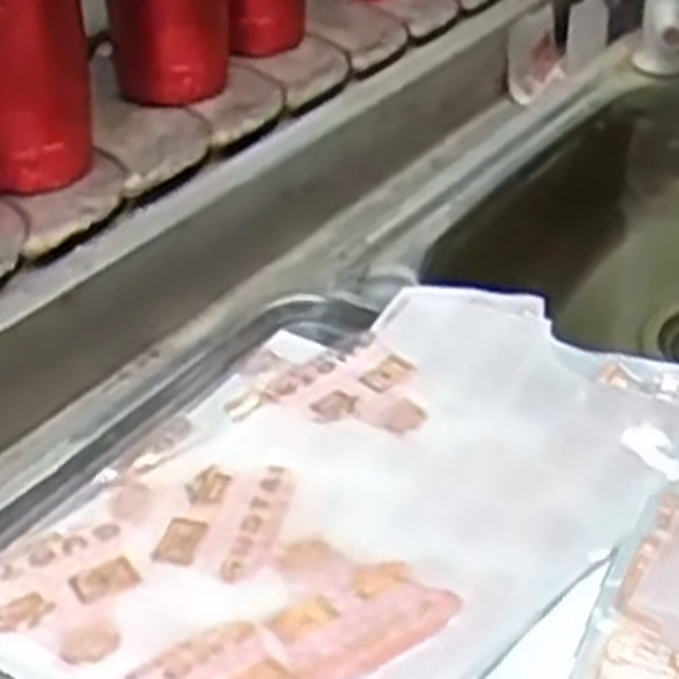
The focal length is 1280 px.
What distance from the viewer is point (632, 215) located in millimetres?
934

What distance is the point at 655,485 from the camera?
534 millimetres

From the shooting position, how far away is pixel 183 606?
49.7 centimetres

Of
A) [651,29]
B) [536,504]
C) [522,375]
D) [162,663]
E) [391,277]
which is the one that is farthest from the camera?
[651,29]

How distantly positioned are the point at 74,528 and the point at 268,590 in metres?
0.09

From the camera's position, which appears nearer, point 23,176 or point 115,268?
point 115,268

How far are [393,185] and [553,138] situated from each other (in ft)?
0.37

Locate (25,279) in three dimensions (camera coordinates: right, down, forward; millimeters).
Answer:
(-160, -31, 661)

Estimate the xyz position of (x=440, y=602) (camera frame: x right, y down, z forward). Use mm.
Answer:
(39, 101, 494)

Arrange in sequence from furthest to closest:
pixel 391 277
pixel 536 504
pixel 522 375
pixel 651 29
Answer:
pixel 651 29 > pixel 391 277 > pixel 522 375 > pixel 536 504

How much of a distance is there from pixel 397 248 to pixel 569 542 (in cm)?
24.5

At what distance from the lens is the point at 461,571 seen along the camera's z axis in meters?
0.51

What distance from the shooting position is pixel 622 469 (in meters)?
0.55

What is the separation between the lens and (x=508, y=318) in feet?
2.01

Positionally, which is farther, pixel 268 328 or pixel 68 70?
pixel 68 70

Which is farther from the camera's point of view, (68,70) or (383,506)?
(68,70)

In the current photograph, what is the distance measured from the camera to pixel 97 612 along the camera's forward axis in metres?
0.49

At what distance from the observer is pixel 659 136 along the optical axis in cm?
95.7

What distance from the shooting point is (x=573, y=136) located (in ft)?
2.86

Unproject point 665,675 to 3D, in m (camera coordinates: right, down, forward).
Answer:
(0.117, 0.120, 0.454)

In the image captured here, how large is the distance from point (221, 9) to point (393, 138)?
0.14 metres

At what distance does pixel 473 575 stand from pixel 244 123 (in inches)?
15.01

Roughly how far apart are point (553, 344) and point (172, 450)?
0.18m
